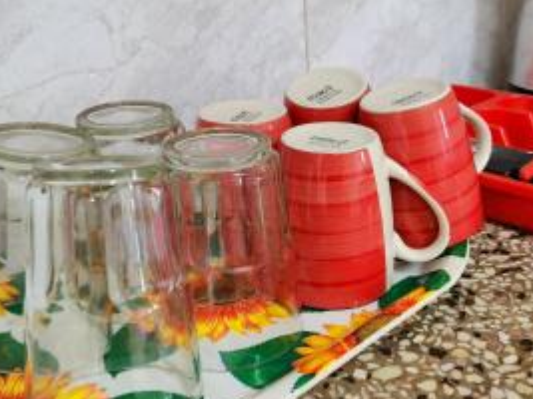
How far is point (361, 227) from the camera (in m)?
0.482
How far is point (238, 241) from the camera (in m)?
0.455
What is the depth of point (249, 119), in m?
0.543
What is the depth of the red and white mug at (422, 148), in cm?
53.9
